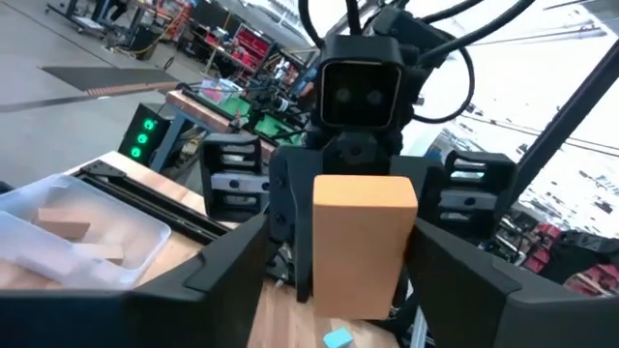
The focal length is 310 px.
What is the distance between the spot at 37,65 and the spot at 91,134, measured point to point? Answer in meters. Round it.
1.2
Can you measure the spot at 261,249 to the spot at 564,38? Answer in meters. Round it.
4.9
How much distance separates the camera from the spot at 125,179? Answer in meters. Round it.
0.6
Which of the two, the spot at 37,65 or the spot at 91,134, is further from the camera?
spot at 37,65
